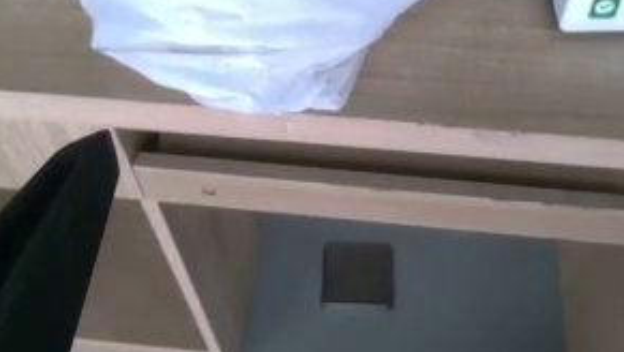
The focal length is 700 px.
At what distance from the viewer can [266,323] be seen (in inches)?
43.35

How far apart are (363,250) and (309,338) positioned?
0.17 metres

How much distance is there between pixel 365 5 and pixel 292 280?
2.588 feet

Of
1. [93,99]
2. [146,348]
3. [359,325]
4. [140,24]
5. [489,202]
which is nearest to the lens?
[140,24]

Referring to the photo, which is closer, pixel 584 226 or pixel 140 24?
pixel 140 24

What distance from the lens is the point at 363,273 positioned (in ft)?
3.71

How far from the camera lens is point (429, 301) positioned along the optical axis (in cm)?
111.3

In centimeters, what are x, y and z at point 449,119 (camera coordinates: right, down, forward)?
(8.3, -3.3, 42.1)

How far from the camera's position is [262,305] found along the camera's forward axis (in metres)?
1.11

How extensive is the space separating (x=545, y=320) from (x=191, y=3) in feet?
2.91

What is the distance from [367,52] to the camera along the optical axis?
0.45m

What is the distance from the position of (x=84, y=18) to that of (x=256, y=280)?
0.73 metres

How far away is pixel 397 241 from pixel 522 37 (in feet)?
2.47

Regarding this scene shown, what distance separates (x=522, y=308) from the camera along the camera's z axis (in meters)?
1.10

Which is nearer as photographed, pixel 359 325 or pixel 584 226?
pixel 584 226

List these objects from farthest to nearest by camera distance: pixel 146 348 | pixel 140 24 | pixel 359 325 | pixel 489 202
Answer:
pixel 359 325 > pixel 146 348 > pixel 489 202 > pixel 140 24

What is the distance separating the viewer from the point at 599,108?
427 mm

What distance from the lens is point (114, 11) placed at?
1.321 feet

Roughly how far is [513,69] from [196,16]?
20.0 centimetres

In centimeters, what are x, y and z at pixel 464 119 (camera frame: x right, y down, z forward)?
(9.2, -3.3, 42.1)

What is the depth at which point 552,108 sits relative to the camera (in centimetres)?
42.7

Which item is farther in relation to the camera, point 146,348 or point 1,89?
point 146,348

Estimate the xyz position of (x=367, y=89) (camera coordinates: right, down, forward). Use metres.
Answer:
(0.036, -0.053, 0.434)
